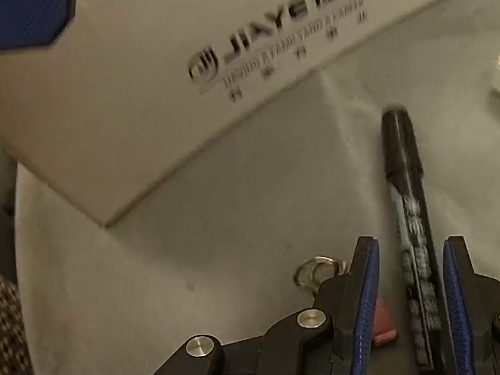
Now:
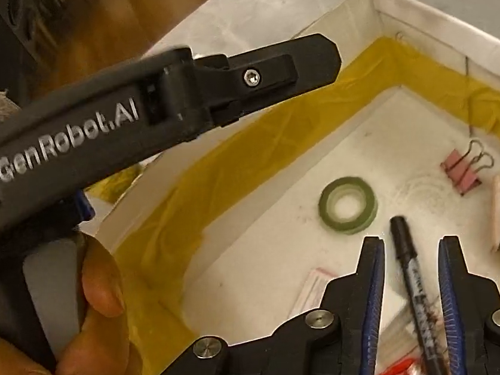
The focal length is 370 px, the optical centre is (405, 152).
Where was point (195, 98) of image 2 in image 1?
moved
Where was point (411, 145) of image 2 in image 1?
out of view
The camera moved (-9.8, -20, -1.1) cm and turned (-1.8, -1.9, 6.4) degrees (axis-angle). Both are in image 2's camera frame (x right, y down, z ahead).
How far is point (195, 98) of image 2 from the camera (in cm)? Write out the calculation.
In image 1: it moved, so can't triangulate
Estimated depth ≈ 6.4 cm
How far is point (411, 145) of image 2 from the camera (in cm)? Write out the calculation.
In image 1: out of view, so can't triangulate
Estimated depth ≈ 31.8 cm
